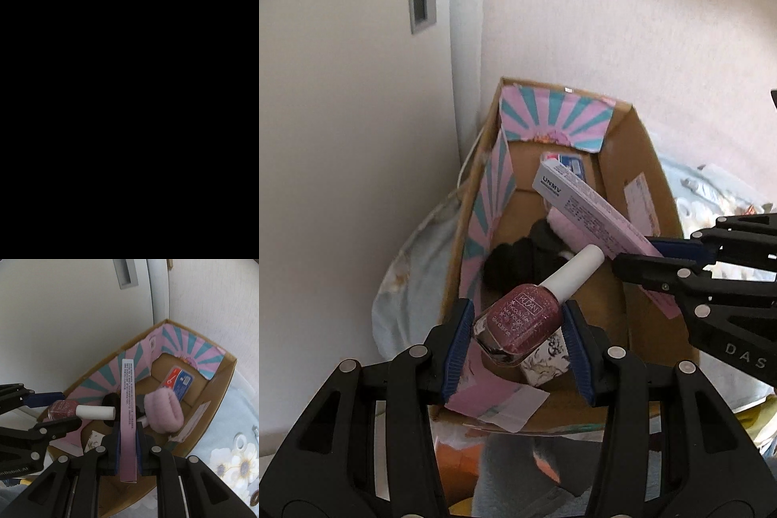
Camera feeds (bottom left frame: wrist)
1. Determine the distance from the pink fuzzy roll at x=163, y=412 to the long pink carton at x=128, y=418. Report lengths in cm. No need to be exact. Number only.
8
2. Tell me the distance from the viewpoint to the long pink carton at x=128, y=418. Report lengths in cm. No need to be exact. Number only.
11
